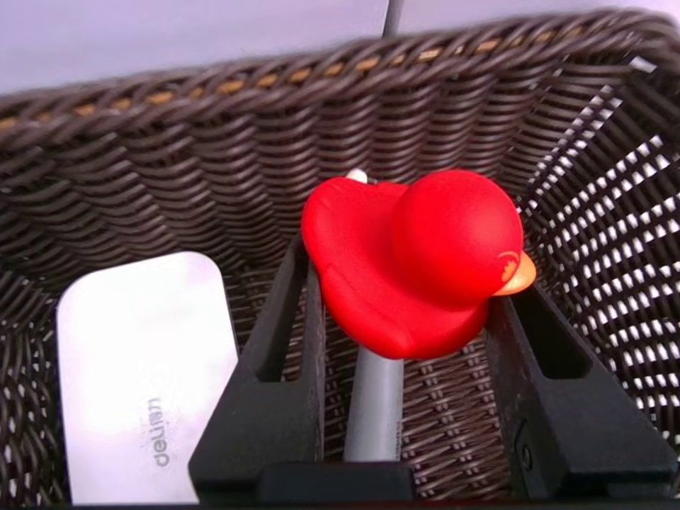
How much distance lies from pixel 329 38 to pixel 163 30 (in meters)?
0.048

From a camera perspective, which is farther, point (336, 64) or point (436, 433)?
point (436, 433)

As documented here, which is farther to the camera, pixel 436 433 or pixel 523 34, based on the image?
pixel 436 433

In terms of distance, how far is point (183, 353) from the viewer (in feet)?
0.532

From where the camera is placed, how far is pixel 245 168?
158mm

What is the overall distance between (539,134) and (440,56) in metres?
0.074

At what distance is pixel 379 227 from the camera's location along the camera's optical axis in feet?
0.336

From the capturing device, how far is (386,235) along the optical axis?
3.98 inches

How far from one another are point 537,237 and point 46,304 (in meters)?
0.230

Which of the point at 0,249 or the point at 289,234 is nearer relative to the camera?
the point at 0,249

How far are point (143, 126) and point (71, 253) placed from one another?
73 mm

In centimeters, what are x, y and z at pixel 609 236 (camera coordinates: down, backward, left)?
(-0.8, -19.4, -11.8)

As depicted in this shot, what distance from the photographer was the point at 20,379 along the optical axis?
181mm

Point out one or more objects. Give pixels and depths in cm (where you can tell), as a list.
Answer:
- small red duck (406,263): 9.2 cm
- basket floor (453,416): 20.1 cm
- peeler (373,411)
- flat white case (136,368): 16.0 cm

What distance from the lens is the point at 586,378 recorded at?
0.249ft

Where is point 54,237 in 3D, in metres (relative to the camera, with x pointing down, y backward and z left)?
(-0.006, -0.164, 0.100)

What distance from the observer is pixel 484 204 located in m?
0.086

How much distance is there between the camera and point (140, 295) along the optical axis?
17.1cm
